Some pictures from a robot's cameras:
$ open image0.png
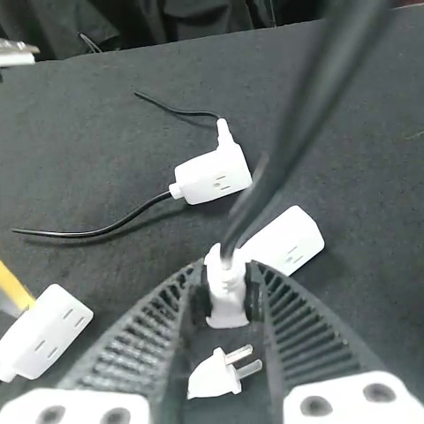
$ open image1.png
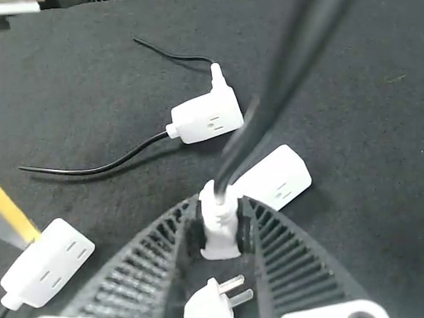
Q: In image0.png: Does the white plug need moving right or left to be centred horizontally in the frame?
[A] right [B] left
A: A
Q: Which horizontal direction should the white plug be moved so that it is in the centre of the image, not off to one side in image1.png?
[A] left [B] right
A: B
